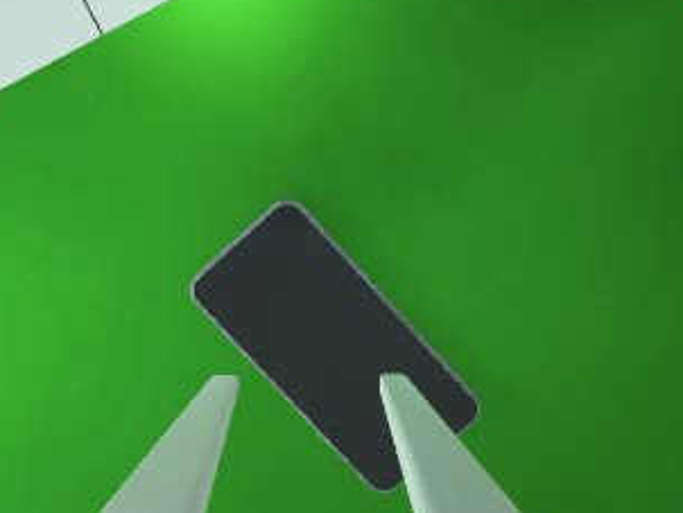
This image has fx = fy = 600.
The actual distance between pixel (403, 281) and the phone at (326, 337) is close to 5 cm.
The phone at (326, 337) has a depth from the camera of 29 cm.
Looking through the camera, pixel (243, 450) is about 30 cm away.
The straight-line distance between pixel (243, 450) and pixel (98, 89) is 19 cm.
